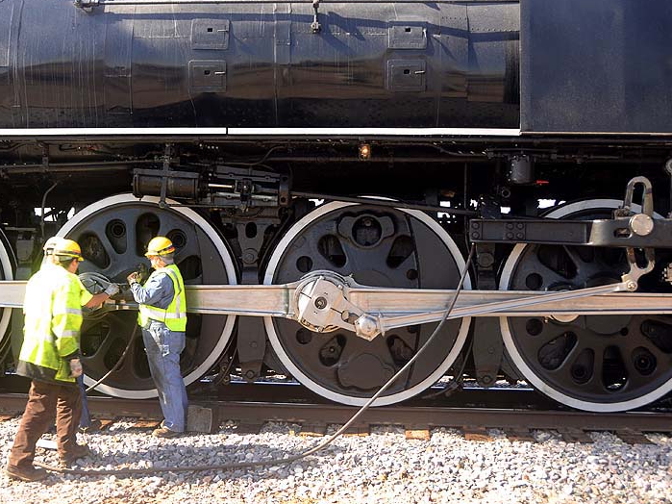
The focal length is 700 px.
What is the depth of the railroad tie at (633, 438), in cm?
507.4
